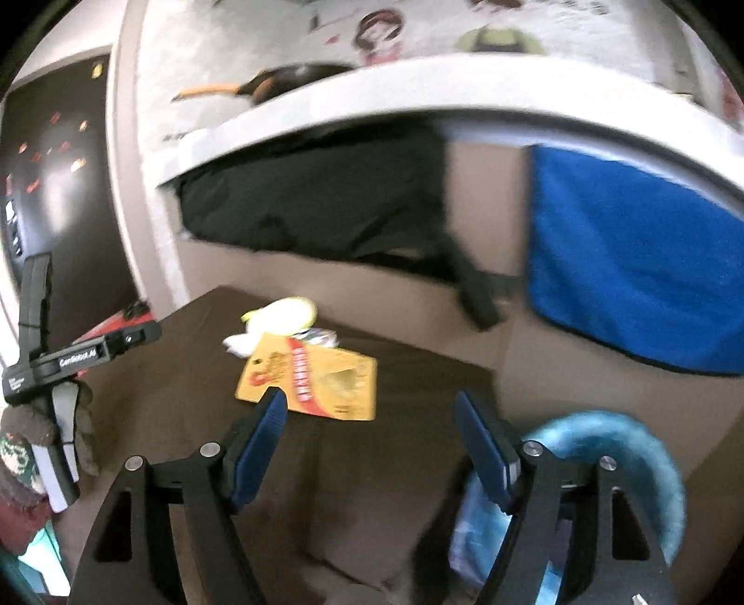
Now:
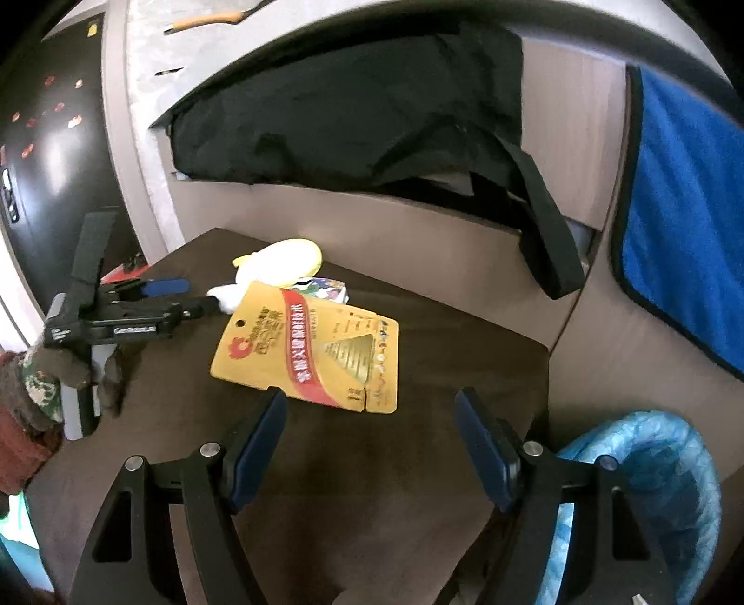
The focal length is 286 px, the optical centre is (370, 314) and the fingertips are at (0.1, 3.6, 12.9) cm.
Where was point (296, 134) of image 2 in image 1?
[291, 215]
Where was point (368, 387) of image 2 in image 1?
[353, 404]
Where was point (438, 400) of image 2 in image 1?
[404, 412]
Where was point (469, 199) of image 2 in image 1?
[418, 264]
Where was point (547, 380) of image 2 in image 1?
[492, 394]
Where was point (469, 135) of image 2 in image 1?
[414, 220]
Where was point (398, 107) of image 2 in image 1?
[365, 198]
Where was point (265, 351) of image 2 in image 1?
[277, 380]
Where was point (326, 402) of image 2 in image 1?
[321, 414]
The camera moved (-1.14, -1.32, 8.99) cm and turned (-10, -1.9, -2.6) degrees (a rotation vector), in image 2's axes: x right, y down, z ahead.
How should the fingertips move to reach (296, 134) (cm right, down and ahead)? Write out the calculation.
In image 1: (291, 215)
Lens distortion: too large to triangulate
Estimated depth: about 24.3 cm
Right of the camera: about -7.5 cm
Down from the camera: about -18.4 cm
Offset = (right, down, depth) - fingertips = (-7.5, -18.4, 24.3) - (0.1, 3.6, 12.9) = (-7.6, -22.0, 11.4) cm
Between the fingers? no
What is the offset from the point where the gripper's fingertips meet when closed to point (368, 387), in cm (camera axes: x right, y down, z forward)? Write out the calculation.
In image 1: (353, 404)
Lens distortion: small
With the camera's turn undone = (353, 404) rotated by (10, 1.9, 2.6) degrees = (360, 351)
Disparity in y = 351 - 387 = -36 px
Pixels from centre = 351 - 314 = 37 px
Depth = (focal length * move down - pixels from centre * move ahead) / disparity = (286 * (-1.32) - 37 * 8.99) / (-36) = (-377.52 - 332.63) / (-36) = -710.15 / (-36) = 19.7 cm
Right of the camera = (x - centre x) * depth / focal length = (368 - 370) * 19.7 / 286 = -0.1 cm
Down from the camera = (y - centre y) * depth / focal length = (387 - 314) * 19.7 / 286 = 5.0 cm
Offset = (right, down, depth) - fingertips = (-0.1, 5.0, 19.7) - (0.1, 3.6, 12.9) = (-0.2, 1.4, 6.8) cm
Between the fingers? no
